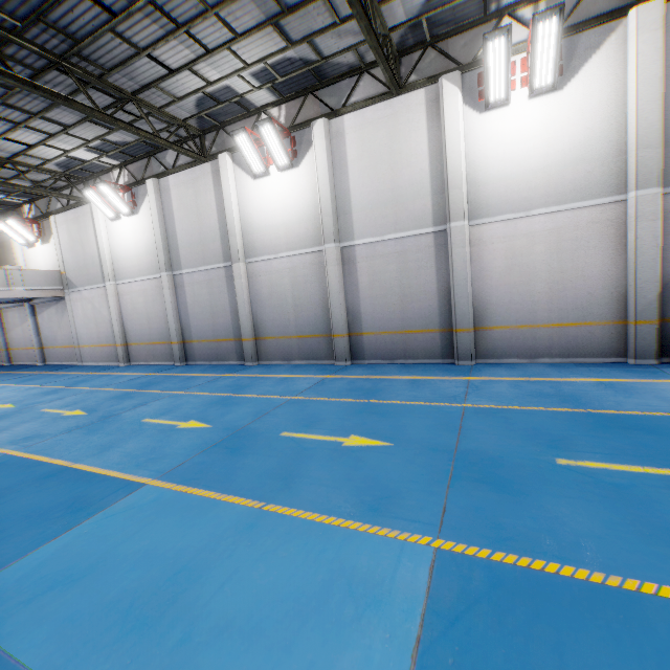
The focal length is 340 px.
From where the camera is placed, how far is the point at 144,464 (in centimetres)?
544

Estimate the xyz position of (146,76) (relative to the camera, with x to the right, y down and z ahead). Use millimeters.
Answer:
(-5456, -7450, 9672)

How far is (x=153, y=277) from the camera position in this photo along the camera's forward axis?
49.6 ft

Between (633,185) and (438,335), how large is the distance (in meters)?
5.73

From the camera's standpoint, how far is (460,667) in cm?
212

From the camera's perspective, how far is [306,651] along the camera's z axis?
231cm

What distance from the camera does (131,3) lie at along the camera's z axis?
7.36 meters

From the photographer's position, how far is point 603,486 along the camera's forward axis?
3752 mm

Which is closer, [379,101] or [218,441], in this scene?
[218,441]

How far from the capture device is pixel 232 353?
13.8m

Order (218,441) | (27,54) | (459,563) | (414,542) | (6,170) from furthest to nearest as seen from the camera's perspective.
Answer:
1. (6,170)
2. (27,54)
3. (218,441)
4. (414,542)
5. (459,563)

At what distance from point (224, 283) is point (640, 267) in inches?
510

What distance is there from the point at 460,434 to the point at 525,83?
907cm

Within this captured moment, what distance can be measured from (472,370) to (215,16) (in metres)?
10.8

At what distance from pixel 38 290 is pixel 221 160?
12542 mm

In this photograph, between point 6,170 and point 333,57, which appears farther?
point 6,170

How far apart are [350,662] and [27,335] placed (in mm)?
26702

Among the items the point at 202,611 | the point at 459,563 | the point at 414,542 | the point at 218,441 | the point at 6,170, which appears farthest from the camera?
the point at 6,170

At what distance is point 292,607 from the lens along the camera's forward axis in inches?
104

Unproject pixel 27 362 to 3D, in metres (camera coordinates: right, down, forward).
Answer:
(-19.46, 1.76, 21.22)

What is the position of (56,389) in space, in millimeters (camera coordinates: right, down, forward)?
(-10202, 2010, 12250)

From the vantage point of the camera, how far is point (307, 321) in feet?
39.9

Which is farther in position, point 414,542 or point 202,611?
point 414,542
